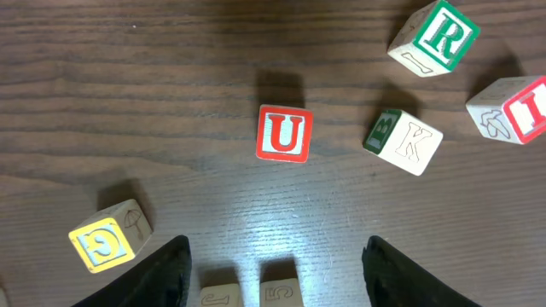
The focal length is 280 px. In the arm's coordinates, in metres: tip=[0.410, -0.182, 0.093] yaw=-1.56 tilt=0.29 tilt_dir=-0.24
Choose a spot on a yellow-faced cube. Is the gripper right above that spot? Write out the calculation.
Yellow-faced cube: pixel (108, 238)
Spot straight below the gripper: (263, 176)
Offset right in the picture: about -0.094 m
Offset up in the picture: about -0.030 m
Picture right, in the arm's axes = (cos(yaw), sin(yaw)) = (cos(-1.56), sin(-1.56)) = (0.011, -1.000)
Picture up, in the arm's axes = (-sin(yaw), cos(yaw)) = (1.000, 0.011)
Move = offset right * picture right + offset up * picture up = -0.094 * (0.011, -1.000) + (-0.030) * (1.000, 0.011) = (-0.031, 0.094) m
Target = tip + move = (0.410, -0.182) + (-0.031, 0.094) = (0.379, -0.088) m
Distance to move = sqrt((-0.031)^2 + 0.094^2) = 0.099 m
Lined up (within 0.02 m)? 0.099 >= 0.02, so no
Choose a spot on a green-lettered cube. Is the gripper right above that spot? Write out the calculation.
Green-lettered cube: pixel (438, 33)
Spot straight below the gripper: (263, 176)
Offset right in the picture: about 0.094 m
Offset up in the picture: about 0.089 m
Picture right, in the arm's axes = (cos(yaw), sin(yaw)) = (cos(-1.56), sin(-1.56)) = (0.011, -1.000)
Picture up, in the arm's axes = (-sin(yaw), cos(yaw)) = (1.000, 0.011)
Move = offset right * picture right + offset up * picture up = 0.094 * (0.011, -1.000) + 0.089 * (1.000, 0.011) = (0.090, -0.093) m
Target = tip + move = (0.410, -0.182) + (0.090, -0.093) = (0.500, -0.275) m
Distance to move = sqrt(0.090^2 + (-0.093)^2) = 0.129 m
Lined up (within 0.02 m)? 0.129 >= 0.02, so no
